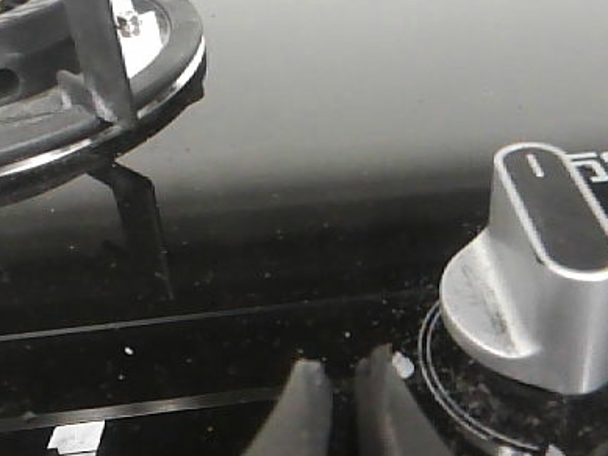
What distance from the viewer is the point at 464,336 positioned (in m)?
0.15

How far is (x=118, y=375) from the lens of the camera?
0.604 feet

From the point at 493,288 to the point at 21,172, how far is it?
165mm

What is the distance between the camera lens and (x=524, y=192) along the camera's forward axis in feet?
0.49

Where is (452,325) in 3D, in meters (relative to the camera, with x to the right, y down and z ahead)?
(0.031, 0.020, 0.159)

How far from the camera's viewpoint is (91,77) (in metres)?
0.25

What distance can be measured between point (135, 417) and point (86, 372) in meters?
0.02

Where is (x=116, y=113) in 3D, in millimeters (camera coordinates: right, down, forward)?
(-62, -38, 257)

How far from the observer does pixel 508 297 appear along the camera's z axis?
5.98 inches

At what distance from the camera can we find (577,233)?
139 mm

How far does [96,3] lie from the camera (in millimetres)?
225

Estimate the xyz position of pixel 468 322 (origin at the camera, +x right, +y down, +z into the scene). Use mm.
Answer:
(33, 19, 156)

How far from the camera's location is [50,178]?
0.830ft

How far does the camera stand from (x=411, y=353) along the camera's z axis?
170mm

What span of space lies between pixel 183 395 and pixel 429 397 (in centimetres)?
5.5
